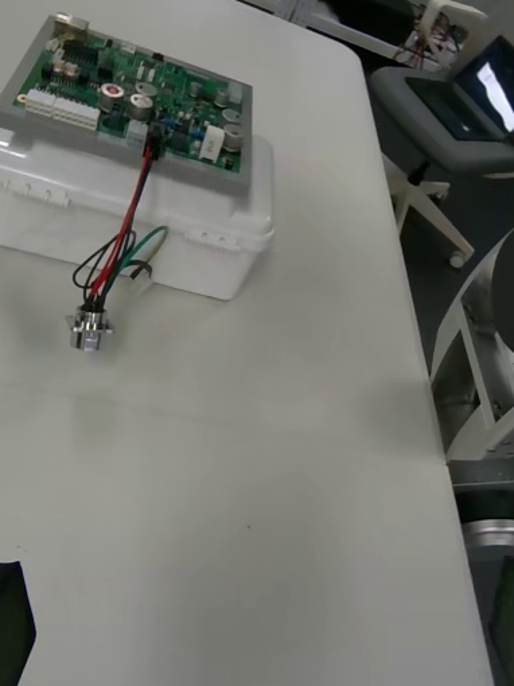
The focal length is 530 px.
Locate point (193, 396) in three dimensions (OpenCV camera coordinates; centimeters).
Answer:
(-5.6, 4.7, 47.0)

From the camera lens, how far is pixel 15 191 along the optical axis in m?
0.422

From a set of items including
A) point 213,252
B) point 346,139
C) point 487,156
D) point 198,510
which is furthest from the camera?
point 487,156

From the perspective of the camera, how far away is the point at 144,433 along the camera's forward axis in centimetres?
43.4

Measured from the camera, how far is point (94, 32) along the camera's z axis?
48.1 cm

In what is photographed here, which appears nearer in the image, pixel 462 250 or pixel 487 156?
pixel 487 156

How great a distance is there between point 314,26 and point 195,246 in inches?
117.44

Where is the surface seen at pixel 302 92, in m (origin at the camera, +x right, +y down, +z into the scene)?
(0.077, -0.428, 0.889)

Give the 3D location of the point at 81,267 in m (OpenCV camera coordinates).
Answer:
(-0.164, -0.072, 0.500)

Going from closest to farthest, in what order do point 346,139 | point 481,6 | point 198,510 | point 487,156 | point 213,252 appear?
1. point 198,510
2. point 213,252
3. point 346,139
4. point 487,156
5. point 481,6

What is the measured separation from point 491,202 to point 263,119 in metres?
2.059

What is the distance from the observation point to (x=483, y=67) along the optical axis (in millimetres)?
1785

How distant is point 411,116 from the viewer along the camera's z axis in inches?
64.11

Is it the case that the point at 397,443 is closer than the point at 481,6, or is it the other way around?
the point at 397,443

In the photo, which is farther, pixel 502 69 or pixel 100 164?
pixel 502 69

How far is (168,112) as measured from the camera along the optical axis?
0.443 m

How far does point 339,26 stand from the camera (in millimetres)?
2890

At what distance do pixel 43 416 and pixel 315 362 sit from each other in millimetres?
262

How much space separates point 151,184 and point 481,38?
1872 mm

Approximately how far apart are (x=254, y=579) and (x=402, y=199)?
180.9 cm

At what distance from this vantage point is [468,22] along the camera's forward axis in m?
1.822

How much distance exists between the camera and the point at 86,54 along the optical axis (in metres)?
0.451

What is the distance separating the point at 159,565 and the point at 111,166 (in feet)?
1.000
